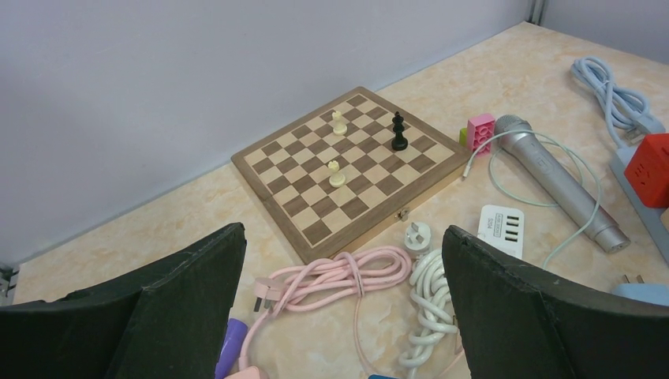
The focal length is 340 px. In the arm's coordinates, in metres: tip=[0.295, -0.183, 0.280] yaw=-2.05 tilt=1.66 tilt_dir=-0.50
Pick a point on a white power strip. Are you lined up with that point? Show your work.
White power strip: pixel (502, 220)
Spot straight below the gripper: below the image
Offset right in the image ≈ 0.153 m
Offset up in the image ≈ 0.171 m
Image right, in the arm's axes = (cos(yaw), sin(yaw)) = (cos(-2.05), sin(-2.05)) = (-0.461, -0.887)
Image up, in the arm's axes = (-sin(yaw), cos(yaw)) = (0.887, -0.461)
Move = offset right * image right + offset up * image up = 0.153 * (-0.461, -0.887) + 0.171 * (0.887, -0.461) = (0.081, -0.215) m
Goal = tip + move = (0.295, -0.183) + (0.081, -0.215) = (0.376, -0.398) m
Length of the move = sqrt(0.081^2 + (-0.215)^2) = 0.230 m
Lined up (within 0.02 m)? 0.230 >= 0.02, so no
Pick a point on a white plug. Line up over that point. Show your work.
White plug: pixel (419, 233)
Spot straight below the gripper: below the image
Offset right in the image ≈ 0.052 m
Offset up in the image ≈ 0.156 m
Image right, in the arm's axes = (cos(yaw), sin(yaw)) = (cos(-2.05), sin(-2.05)) = (-0.461, -0.887)
Image up, in the arm's axes = (-sin(yaw), cos(yaw)) = (0.887, -0.461)
Move = offset right * image right + offset up * image up = 0.052 * (-0.461, -0.887) + 0.156 * (0.887, -0.461) = (0.114, -0.118) m
Goal = tip + move = (0.295, -0.183) + (0.114, -0.118) = (0.409, -0.301) m
Length of the move = sqrt(0.114^2 + (-0.118)^2) = 0.164 m
Lined up before the move (within 0.02 m)? 0.164 >= 0.02, so no
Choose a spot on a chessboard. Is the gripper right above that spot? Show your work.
Chessboard: pixel (328, 217)
Spot straight below the gripper: below the image
Offset right in the image ≈ -0.061 m
Offset up in the image ≈ 0.214 m
Image right, in the arm's axes = (cos(yaw), sin(yaw)) = (cos(-2.05), sin(-2.05)) = (-0.461, -0.887)
Image up, in the arm's axes = (-sin(yaw), cos(yaw)) = (0.887, -0.461)
Move = offset right * image right + offset up * image up = -0.061 * (-0.461, -0.887) + 0.214 * (0.887, -0.461) = (0.218, -0.045) m
Goal = tip + move = (0.295, -0.183) + (0.218, -0.045) = (0.513, -0.228) m
Length of the move = sqrt(0.218^2 + (-0.045)^2) = 0.223 m
Lined up (within 0.02 m)? 0.223 >= 0.02, so no
